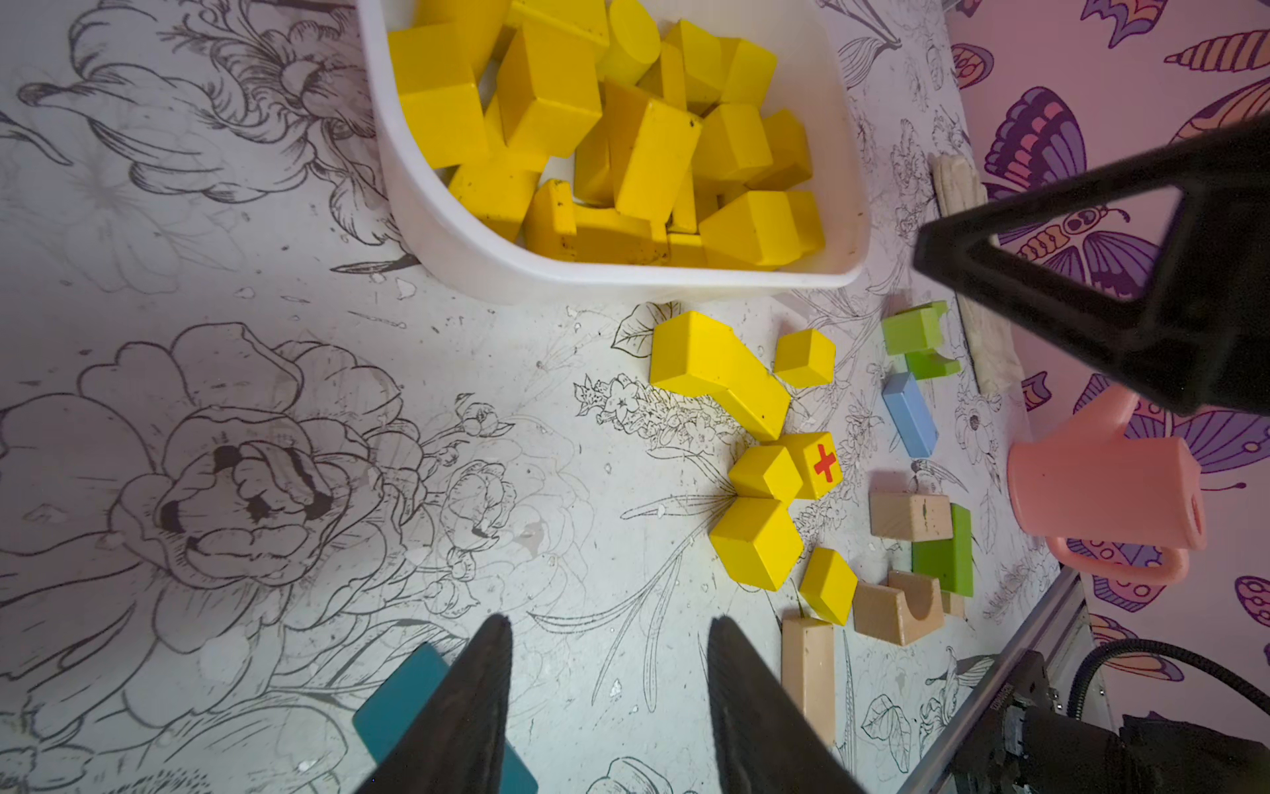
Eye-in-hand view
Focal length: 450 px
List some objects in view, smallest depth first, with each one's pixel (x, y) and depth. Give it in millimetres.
1. blue wooden block: [386, 716]; 143 mm
2. yellow wooden block: [440, 99]; 145 mm
3. yellow wooden block: [548, 90]; 160 mm
4. yellow wooden block: [653, 142]; 178 mm
5. yellow wooden block: [759, 229]; 193 mm
6. yellow wooden block: [635, 43]; 209 mm
7. yellow wooden block: [757, 542]; 214 mm
8. yellow wooden block: [762, 471]; 235 mm
9. yellow wooden block: [701, 50]; 235 mm
10. yellow wooden block: [749, 69]; 244 mm
11. natural wooden block: [807, 667]; 245 mm
12. yellow wooden block: [791, 165]; 245 mm
13. yellow wooden block: [813, 454]; 249 mm
14. yellow wooden block: [828, 584]; 265 mm
15. yellow wooden block: [805, 358]; 270 mm
16. natural wooden block: [913, 517]; 303 mm
17. green wooden block: [950, 561]; 329 mm
18. blue wooden block: [902, 396]; 349 mm
19. pink watering can: [1085, 480]; 437 mm

